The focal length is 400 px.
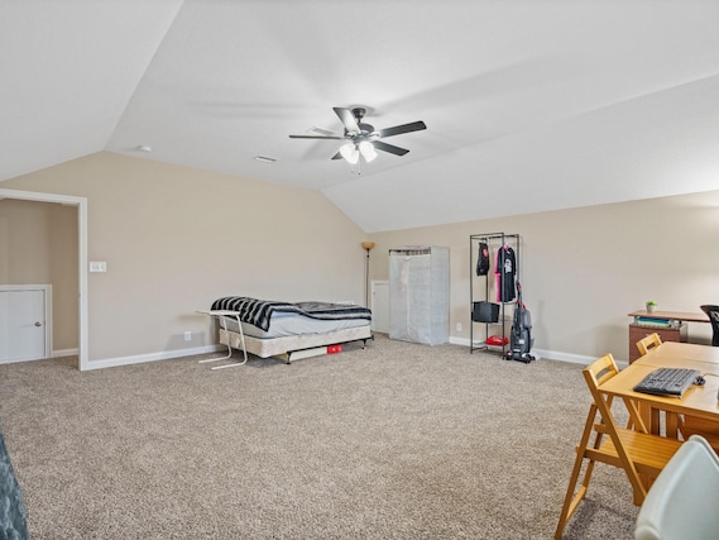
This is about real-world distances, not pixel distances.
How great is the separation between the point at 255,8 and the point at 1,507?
2449mm

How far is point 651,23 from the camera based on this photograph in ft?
7.83

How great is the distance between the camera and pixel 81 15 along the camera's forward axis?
2.00 metres

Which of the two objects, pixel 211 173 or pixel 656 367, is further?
pixel 211 173

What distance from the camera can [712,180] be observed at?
4.17m

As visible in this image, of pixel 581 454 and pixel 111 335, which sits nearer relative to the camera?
pixel 581 454

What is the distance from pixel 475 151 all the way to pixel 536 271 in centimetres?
200

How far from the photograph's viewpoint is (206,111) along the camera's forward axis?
367cm

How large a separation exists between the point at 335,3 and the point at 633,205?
172 inches

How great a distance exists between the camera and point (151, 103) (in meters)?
3.49

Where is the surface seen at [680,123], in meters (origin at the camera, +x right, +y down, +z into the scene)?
(2.88, -1.32, 3.63)

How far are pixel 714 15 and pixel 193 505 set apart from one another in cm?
391

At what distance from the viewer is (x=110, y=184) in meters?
4.93

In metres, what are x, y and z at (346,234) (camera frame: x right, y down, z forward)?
(-0.24, -0.68, 7.65)

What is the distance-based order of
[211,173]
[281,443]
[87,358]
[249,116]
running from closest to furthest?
[281,443] < [249,116] < [87,358] < [211,173]

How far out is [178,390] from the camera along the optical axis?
3.95 metres

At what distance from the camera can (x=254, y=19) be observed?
2344 mm

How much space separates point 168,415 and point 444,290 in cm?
455

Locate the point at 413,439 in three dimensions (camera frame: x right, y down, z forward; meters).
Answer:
(0.38, 1.19, 2.82)

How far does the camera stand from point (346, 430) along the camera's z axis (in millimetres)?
2982

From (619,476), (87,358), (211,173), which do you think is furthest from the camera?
(211,173)

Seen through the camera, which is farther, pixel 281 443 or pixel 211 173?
pixel 211 173

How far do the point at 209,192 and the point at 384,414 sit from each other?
13.5ft
